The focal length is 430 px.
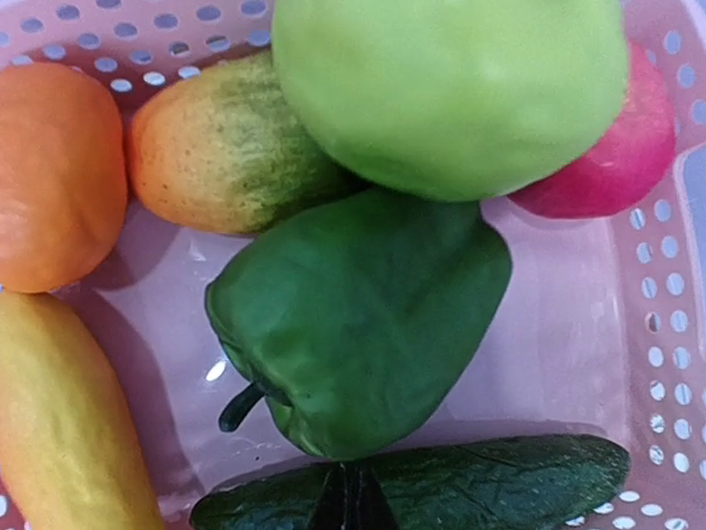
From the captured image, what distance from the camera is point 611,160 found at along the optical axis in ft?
0.37

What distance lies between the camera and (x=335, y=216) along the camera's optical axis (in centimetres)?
11.3

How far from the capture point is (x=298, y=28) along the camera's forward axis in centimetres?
7.8

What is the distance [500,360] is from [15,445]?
6.91 inches

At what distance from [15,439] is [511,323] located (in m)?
0.18

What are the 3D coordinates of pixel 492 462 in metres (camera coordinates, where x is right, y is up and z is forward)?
(0.046, -0.065, 0.129)

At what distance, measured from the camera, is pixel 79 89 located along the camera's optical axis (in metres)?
0.10

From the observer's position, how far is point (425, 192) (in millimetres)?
103

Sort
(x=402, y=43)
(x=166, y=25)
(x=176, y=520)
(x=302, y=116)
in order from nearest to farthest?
(x=402, y=43) < (x=302, y=116) < (x=166, y=25) < (x=176, y=520)

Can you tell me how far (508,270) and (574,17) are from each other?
0.286 ft

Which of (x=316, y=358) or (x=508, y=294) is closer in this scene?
(x=316, y=358)

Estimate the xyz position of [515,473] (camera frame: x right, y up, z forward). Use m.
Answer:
(0.053, -0.068, 0.124)

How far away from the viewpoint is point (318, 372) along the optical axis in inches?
4.03

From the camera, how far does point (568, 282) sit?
170mm

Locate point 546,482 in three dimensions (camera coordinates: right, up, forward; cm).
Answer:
(6.5, -7.3, 12.3)

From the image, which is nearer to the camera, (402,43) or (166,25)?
(402,43)

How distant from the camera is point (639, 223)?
0.15 meters

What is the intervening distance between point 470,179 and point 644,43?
0.12 metres

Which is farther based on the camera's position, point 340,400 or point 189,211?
point 189,211

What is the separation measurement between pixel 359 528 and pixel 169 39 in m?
0.15

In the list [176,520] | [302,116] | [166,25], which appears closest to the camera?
[302,116]

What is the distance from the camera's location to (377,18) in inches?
2.60

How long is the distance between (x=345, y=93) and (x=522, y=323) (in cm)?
12.5
